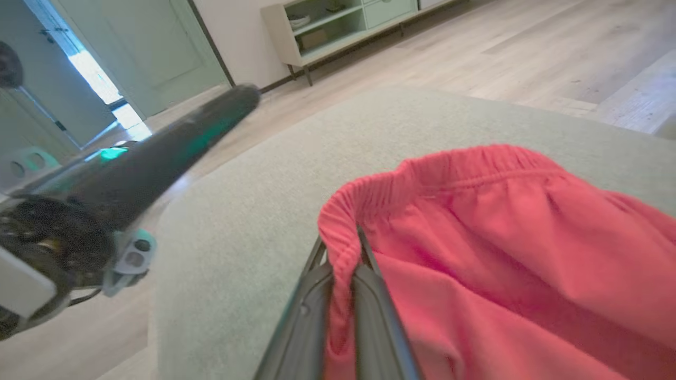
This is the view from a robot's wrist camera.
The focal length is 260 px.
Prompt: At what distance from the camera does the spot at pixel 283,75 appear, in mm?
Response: Somewhere near 2022 millimeters.

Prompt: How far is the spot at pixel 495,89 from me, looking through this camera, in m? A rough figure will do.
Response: Around 1.09 meters.

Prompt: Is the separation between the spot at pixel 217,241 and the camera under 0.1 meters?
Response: Nope

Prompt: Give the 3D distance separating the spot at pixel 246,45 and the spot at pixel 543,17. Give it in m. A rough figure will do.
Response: Roughly 1.96 meters in a straight line.

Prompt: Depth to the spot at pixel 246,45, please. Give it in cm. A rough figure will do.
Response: Close to 182 centimeters.

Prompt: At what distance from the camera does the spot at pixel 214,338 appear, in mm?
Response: About 205 millimeters.

